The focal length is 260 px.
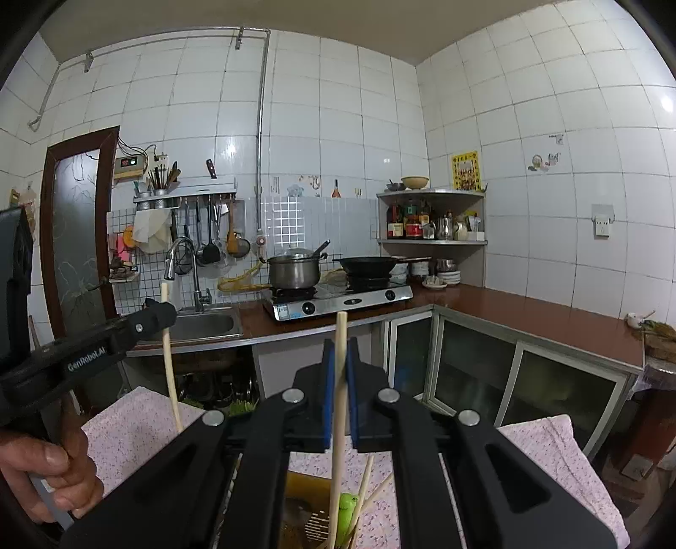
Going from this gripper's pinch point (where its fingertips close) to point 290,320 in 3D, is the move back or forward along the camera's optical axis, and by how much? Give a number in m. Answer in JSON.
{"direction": "forward", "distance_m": 0.970}

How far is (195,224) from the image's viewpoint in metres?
1.23

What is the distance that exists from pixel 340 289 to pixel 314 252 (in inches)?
10.89

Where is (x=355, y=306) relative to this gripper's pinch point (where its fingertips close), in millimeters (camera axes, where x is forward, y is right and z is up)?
(1053, 78, -95)

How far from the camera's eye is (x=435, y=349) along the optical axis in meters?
1.32

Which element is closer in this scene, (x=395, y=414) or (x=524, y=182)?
(x=395, y=414)

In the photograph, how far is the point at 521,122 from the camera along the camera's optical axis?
43.17 inches

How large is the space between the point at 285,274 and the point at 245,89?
1236mm

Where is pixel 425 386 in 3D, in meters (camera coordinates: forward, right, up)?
(1.397, 0.519, -0.647)

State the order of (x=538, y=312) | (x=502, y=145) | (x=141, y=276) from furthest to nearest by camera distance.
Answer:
(x=502, y=145), (x=141, y=276), (x=538, y=312)

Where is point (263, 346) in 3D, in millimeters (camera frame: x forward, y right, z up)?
(970, -298, -272)

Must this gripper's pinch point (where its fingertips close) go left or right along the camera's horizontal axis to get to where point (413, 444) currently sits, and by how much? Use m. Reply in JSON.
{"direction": "right", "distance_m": 0.018}

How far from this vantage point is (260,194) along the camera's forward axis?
4.605 ft

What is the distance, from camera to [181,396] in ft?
3.55

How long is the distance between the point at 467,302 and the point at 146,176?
191.3 centimetres

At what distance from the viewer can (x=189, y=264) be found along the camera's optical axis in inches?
49.36

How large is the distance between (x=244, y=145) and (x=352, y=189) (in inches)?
30.19

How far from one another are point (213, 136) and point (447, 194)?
149.8cm

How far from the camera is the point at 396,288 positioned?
1299 mm

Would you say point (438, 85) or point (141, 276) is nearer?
point (141, 276)

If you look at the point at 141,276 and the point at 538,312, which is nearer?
the point at 538,312

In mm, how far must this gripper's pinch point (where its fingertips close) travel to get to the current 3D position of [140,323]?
134

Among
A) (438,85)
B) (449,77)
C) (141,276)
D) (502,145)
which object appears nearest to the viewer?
(141,276)

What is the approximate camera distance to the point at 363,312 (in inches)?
46.96

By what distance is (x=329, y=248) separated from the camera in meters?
1.66

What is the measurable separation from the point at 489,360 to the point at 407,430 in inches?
49.01

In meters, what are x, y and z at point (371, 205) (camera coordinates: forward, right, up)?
(1.754, 0.228, 0.501)
